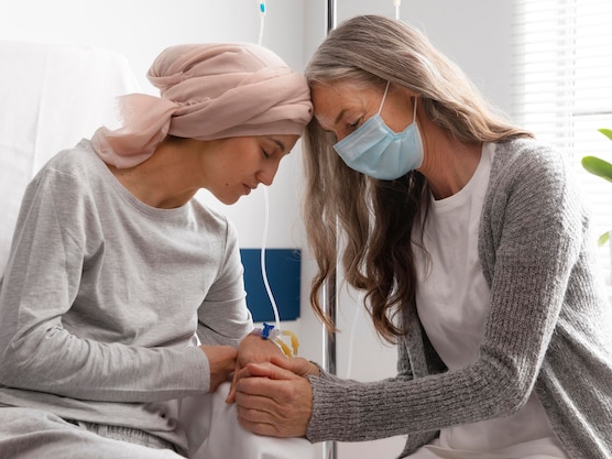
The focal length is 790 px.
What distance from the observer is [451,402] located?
1.29 meters

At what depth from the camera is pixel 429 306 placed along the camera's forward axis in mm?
1509

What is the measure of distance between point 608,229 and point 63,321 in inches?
72.5

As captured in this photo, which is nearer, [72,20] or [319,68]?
[319,68]

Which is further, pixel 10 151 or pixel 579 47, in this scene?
pixel 579 47

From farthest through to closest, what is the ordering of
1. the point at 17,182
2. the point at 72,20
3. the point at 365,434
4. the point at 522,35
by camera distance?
the point at 522,35, the point at 72,20, the point at 17,182, the point at 365,434

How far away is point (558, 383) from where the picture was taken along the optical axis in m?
1.33

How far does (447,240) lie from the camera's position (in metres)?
1.52

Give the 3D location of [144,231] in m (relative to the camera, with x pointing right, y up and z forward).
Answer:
(-0.28, 0.00, 1.37)

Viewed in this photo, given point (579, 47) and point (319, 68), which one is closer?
point (319, 68)

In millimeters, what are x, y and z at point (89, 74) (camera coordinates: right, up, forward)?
(-466, 334, 1697)

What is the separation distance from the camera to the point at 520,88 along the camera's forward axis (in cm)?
259

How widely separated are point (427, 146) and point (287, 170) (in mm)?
1442

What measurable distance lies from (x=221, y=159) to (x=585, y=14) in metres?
1.61

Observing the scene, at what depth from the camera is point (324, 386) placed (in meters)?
1.34

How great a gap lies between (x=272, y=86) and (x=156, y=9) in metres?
1.17

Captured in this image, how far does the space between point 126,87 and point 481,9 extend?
138cm

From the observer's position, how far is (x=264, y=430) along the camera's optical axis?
1303mm

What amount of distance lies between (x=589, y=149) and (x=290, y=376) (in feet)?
5.29

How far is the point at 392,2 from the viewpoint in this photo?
9.01ft

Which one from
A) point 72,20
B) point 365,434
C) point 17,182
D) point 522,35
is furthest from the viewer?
point 522,35

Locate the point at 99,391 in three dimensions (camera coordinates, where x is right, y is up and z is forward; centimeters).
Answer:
(-32, -25, 123)

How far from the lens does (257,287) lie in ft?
8.74
